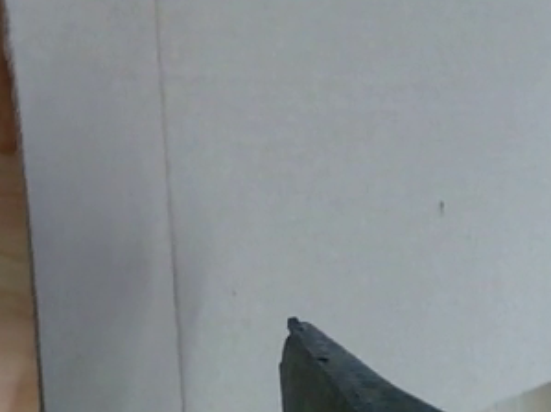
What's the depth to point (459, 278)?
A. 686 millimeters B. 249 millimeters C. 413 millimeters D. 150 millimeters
B
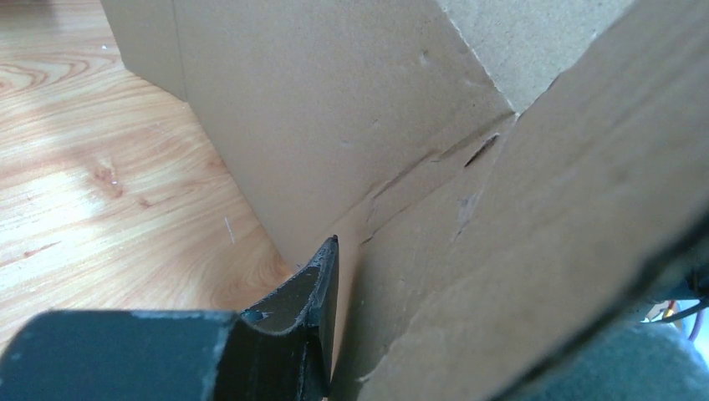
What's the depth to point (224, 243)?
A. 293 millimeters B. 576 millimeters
A
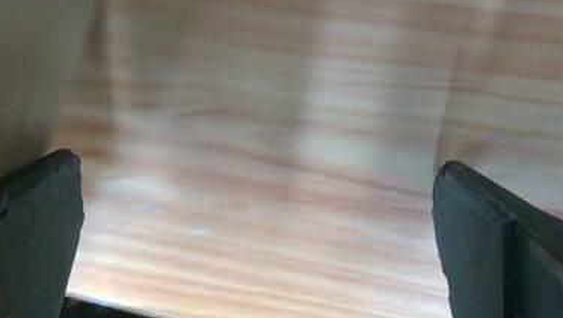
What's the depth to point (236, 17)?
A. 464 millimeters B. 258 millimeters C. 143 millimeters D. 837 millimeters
C
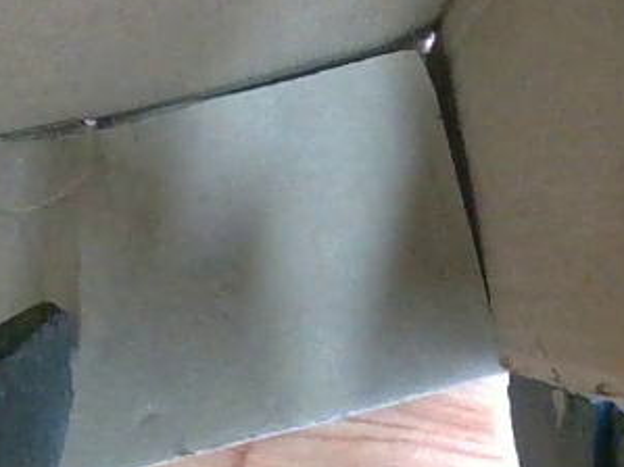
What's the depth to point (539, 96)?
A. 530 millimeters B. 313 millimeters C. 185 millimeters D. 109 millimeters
D
